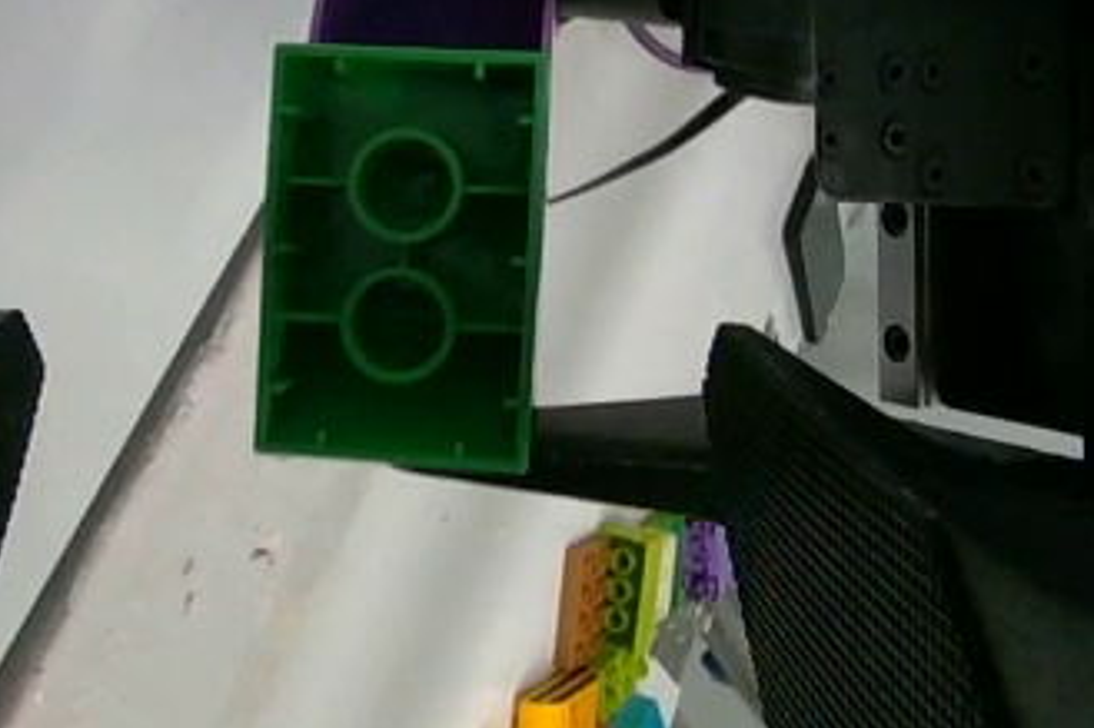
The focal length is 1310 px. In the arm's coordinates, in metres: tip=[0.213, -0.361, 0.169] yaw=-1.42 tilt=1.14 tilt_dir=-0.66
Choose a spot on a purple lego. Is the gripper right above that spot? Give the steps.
Purple lego: pixel (364, 8)
Where the gripper would land: (362, 339)
Offset right in the image ~ 0.017 m
Offset up in the image ~ 0.036 m
Image right, in the arm's axes = (cos(yaw), sin(yaw)) = (cos(-1.42), sin(-1.42)) = (0.150, -0.989)
Image up, in the arm's axes = (-sin(yaw), cos(yaw)) = (0.989, 0.150)
Move = offset right * image right + offset up * image up = 0.017 * (0.150, -0.989) + 0.036 * (0.989, 0.150) = (0.038, -0.011) m
Target = tip + move = (0.213, -0.361) + (0.038, -0.011) = (0.251, -0.372) m
Length of the move = sqrt(0.038**2 + (-0.011)**2) = 0.040 m
Lined up (within 0.02 m)? 0.040 >= 0.02, so no
